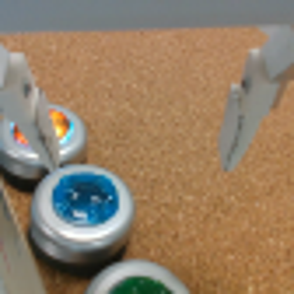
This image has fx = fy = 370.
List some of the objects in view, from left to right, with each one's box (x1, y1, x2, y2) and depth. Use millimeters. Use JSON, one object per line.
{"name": "silver green round tin", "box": [28, 164, 136, 266], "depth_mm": 224}
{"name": "silver green round tin", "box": [88, 259, 189, 294], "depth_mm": 208}

